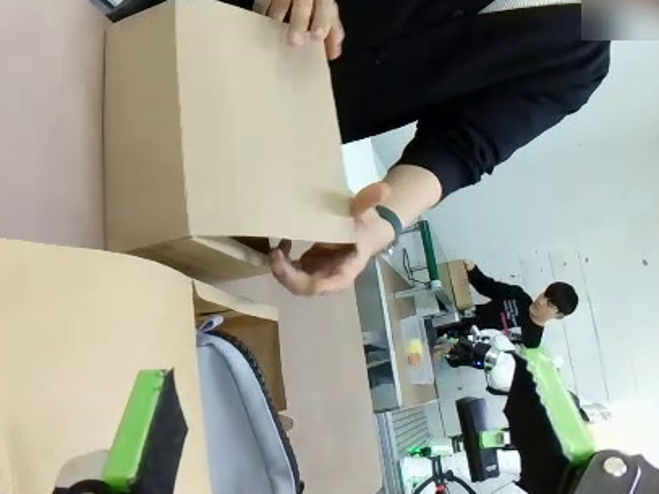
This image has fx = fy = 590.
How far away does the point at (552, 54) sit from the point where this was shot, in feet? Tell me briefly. 2.4 feet, roughly.
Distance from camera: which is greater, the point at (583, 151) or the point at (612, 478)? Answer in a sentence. The more distant is the point at (583, 151).
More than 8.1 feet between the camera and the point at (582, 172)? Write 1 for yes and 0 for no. 1
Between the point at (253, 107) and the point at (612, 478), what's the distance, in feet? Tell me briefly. Straight line: 1.7 feet.
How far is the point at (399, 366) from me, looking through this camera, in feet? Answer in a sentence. Its depth is about 7.1 feet.
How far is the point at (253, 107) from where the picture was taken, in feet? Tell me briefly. Roughly 1.8 feet from the viewpoint.
